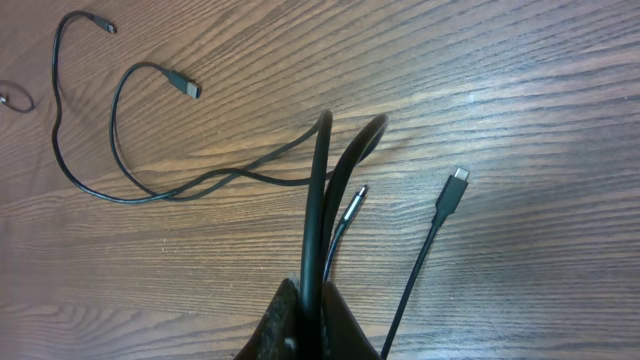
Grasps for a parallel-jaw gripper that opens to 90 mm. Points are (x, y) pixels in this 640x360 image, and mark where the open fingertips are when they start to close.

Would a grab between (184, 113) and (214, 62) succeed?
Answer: No

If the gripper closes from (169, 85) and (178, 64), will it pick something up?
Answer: Yes

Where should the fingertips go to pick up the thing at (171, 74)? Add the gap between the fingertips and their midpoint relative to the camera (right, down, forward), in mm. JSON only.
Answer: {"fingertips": [[175, 96], [187, 66]], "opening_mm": 33, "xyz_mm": [-136, -97, 323]}

